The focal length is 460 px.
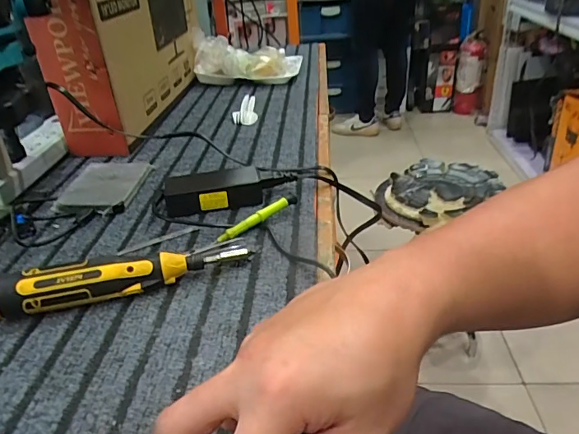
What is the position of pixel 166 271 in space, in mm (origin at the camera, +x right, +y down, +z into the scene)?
(-108, 48, 405)

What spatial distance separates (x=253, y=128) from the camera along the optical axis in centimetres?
75.9

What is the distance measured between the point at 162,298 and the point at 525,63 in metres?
2.488

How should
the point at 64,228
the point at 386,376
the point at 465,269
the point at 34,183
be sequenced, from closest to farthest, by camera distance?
1. the point at 386,376
2. the point at 465,269
3. the point at 64,228
4. the point at 34,183

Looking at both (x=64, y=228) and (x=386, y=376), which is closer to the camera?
(x=386, y=376)

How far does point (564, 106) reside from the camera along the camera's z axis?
1.910 m

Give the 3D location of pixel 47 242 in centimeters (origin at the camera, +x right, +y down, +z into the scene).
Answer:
(-26.1, 2.7, 49.8)

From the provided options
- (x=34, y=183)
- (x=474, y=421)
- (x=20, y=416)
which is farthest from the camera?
(x=34, y=183)

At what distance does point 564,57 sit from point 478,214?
2.114m

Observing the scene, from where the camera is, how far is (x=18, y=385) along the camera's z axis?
1.087 ft

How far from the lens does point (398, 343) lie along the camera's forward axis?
0.231m

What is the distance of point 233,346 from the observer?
13.76 inches

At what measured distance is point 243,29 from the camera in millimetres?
1776

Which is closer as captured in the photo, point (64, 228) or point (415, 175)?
point (64, 228)

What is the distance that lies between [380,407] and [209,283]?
228 mm

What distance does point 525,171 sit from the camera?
2165 millimetres

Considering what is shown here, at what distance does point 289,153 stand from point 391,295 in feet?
1.422

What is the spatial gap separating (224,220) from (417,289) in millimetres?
297

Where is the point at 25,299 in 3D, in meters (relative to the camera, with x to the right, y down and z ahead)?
(-0.215, 0.067, 0.375)

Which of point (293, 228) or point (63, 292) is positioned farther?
point (293, 228)

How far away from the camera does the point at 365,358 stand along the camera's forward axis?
0.724 feet

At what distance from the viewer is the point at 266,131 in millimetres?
738

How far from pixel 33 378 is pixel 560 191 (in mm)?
393
